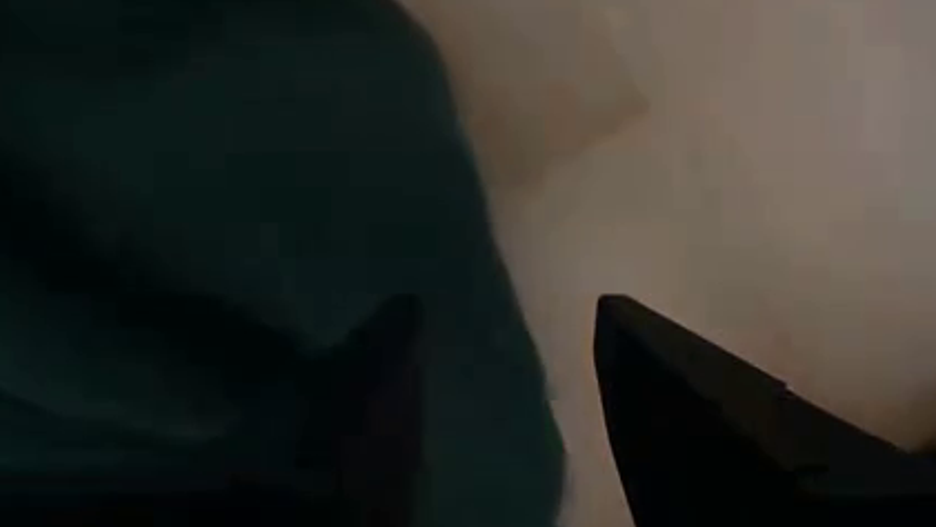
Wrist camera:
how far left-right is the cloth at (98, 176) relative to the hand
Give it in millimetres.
77 mm left
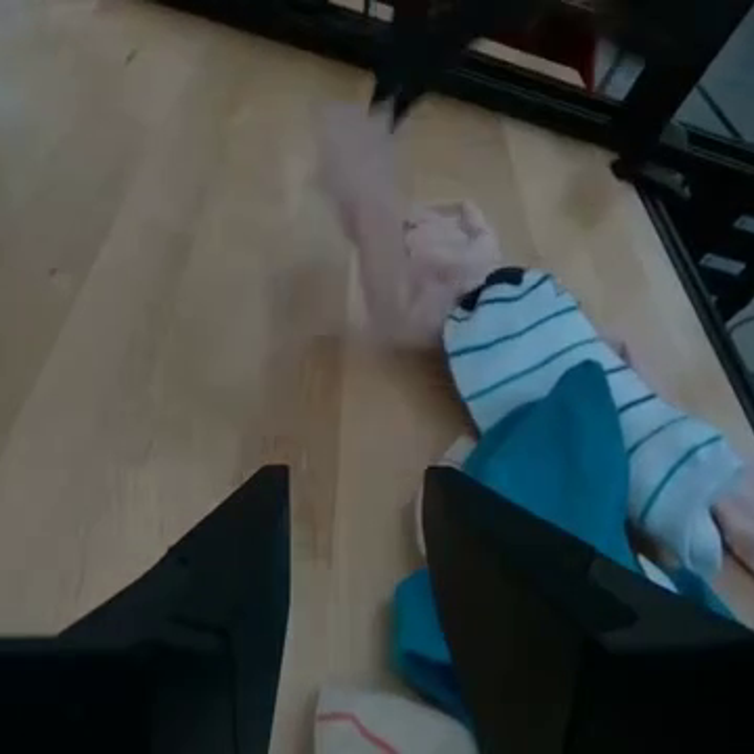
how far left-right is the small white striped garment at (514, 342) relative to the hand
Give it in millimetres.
97 mm right
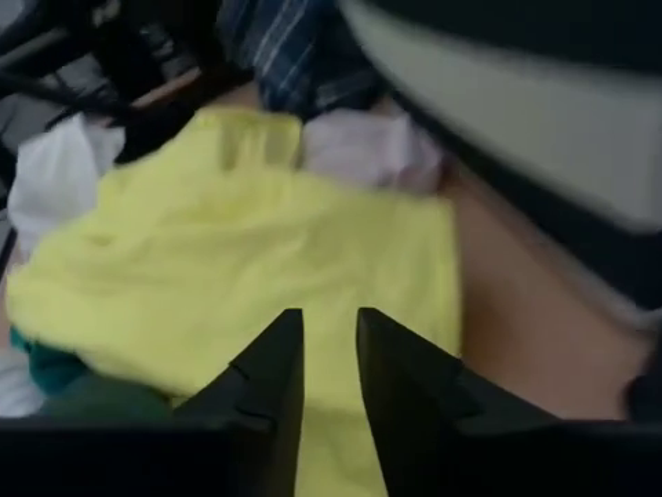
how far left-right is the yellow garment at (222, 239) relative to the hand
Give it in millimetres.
54 mm left
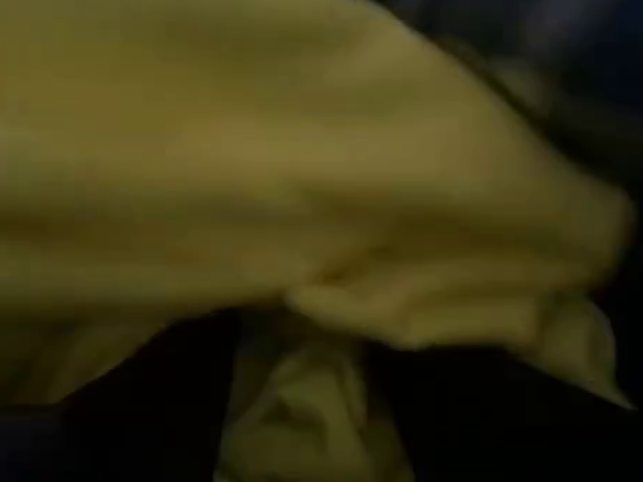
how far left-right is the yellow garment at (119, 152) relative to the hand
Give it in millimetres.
34 mm left
